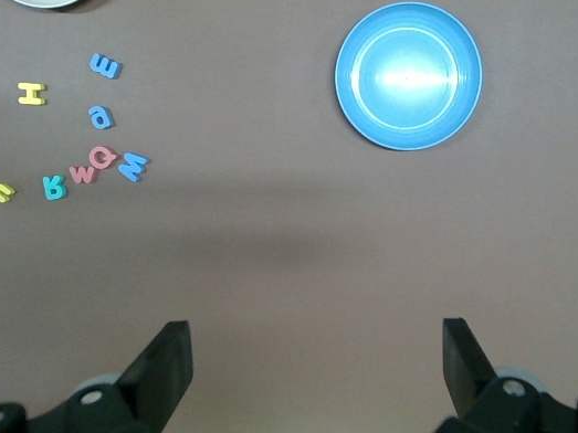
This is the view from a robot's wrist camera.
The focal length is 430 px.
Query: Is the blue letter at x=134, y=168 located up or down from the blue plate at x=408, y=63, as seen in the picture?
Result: Down
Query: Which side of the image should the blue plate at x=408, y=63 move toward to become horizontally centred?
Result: Left
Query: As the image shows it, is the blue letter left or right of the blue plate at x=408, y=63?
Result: Left
